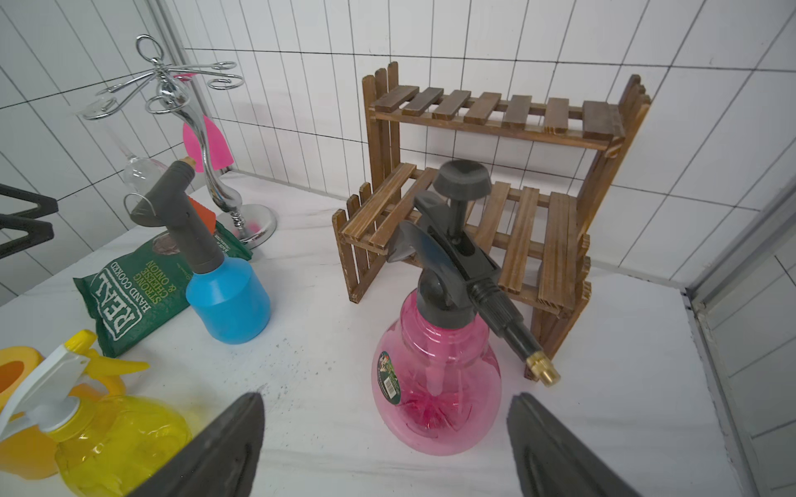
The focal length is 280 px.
Would a block dropped immediately to the image-right of the pink sprayer @ (435, 373) crowd the space between the pink sprayer @ (435, 373) and the yellow trigger bottle @ (117, 435)? Return JSON. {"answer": "no"}
For a person standing where the camera is and facing the same way, which hand, right or left, is farther from the yellow trigger bottle @ (117, 435)? Return JSON. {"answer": "right"}
Should the gripper head left in the camera's view if it wants to get sideways closer to the pink sprayer @ (435, 373)? Return JSON. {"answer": "no"}
